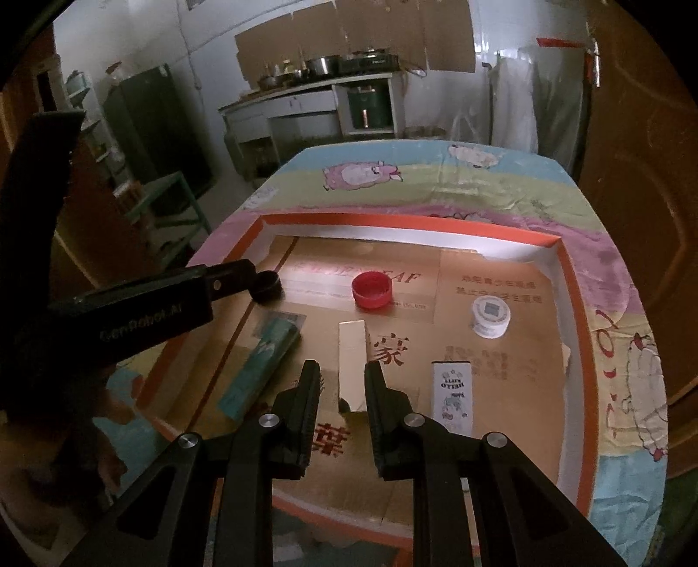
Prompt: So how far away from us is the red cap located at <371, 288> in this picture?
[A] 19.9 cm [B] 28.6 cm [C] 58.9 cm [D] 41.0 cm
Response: A

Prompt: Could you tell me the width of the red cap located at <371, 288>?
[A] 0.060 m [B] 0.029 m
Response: B

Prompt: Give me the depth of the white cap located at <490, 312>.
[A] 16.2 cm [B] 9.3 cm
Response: A

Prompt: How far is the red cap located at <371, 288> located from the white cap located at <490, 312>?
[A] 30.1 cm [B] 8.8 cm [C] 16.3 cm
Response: B

